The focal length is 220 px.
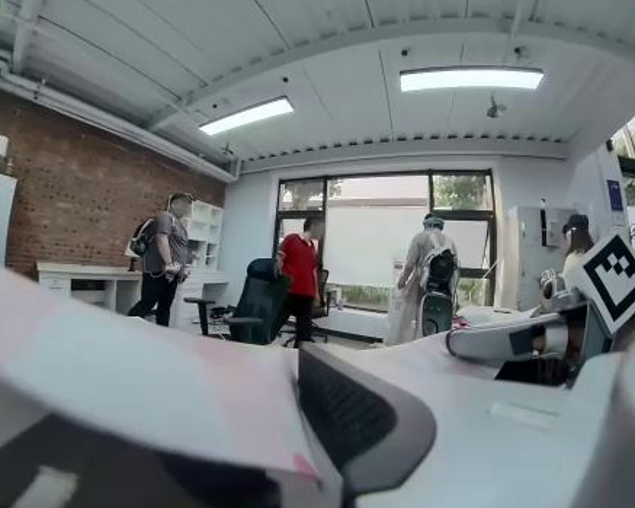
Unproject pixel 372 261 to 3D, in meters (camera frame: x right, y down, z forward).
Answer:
(0.838, 0.123, 3.326)

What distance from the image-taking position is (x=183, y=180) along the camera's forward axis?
3.094 meters

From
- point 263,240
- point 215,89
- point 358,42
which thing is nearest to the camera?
point 358,42

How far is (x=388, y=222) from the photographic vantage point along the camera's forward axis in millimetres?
3271

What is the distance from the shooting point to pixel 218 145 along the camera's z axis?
3.140 metres

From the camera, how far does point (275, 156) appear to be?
3550 mm

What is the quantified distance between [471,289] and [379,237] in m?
1.538

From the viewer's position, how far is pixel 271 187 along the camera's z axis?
3.629 metres

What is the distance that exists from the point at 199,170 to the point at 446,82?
364.5 cm

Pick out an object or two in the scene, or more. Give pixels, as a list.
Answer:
- cloth (108,375)

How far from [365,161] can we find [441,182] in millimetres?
1149

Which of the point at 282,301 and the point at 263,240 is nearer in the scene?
the point at 282,301

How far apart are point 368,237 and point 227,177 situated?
8.702 feet

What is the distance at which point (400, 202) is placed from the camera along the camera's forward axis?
321.4 centimetres

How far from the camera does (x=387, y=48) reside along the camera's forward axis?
137.5 cm

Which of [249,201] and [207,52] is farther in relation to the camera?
[249,201]

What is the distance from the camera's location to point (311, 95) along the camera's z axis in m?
2.037

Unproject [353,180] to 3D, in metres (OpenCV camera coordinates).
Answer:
(0.609, -1.191, 3.475)
